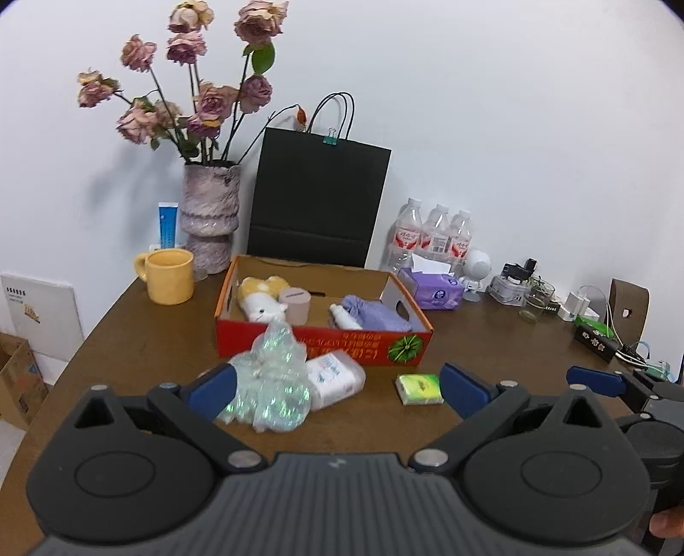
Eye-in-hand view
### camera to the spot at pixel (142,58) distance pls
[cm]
35.9 centimeters.

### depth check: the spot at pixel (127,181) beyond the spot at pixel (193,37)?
Yes.

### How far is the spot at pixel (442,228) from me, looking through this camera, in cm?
76.4 centimeters.

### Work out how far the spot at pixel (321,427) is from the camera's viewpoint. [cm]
36.5 centimeters.

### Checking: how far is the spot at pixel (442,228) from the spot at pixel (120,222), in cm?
83.6 centimeters.

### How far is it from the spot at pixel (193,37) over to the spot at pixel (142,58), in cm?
11.9 centimeters.

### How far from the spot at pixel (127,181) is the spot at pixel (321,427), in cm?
72.7 centimeters.

